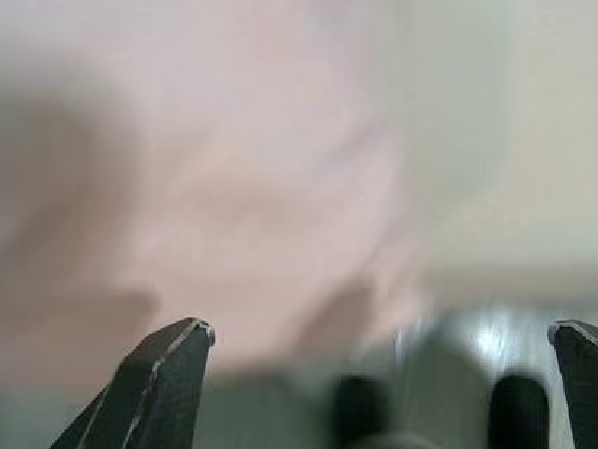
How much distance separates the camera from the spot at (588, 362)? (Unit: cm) About 9.5 cm
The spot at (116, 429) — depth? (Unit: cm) About 7.7 cm
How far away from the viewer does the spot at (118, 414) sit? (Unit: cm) About 8.0 cm
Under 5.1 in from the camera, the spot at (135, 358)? Yes
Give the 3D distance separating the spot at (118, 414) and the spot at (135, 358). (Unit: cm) About 1.2 cm
